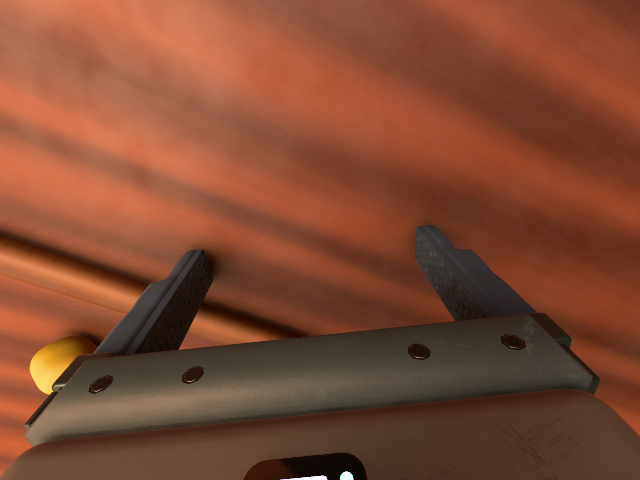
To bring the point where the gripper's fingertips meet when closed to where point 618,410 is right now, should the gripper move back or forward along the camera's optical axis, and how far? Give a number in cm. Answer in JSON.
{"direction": "forward", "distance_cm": 6.6}

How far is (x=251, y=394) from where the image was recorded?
6.3 cm

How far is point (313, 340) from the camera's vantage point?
7.4 centimetres

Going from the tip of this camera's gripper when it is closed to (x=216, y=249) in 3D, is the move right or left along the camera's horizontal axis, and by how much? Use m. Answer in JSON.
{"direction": "left", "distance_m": 0.049}

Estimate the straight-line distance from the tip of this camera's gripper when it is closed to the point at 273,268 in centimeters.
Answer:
2.2

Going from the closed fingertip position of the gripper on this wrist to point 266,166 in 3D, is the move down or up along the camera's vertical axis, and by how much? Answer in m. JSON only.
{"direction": "up", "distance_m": 0.042}

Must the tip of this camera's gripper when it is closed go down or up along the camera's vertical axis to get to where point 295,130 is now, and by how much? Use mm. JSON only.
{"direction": "up", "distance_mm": 56}

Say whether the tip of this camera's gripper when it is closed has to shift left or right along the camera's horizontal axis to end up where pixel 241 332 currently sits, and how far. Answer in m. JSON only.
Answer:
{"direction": "left", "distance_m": 0.038}

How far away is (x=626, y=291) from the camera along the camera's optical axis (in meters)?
0.182

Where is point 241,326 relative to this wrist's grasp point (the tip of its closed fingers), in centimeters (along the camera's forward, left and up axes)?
(0.5, 3.9, -4.0)

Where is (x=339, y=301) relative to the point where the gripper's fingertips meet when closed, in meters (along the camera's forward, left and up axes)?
(0.014, -0.016, -0.028)

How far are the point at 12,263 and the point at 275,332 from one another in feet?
0.424

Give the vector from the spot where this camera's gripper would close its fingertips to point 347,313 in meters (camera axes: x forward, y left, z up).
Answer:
(0.018, -0.021, -0.036)

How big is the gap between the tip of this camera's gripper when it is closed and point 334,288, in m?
0.025

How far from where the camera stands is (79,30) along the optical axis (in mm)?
118

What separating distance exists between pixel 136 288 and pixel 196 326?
0.036 metres

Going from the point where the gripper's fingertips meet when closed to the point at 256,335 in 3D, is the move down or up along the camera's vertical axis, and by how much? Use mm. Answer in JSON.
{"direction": "down", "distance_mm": 45}

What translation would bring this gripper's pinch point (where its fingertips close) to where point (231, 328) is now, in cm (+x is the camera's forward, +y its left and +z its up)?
(0.3, 4.3, -4.0)

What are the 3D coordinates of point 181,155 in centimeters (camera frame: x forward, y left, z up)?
(14.0, 6.3, 3.8)
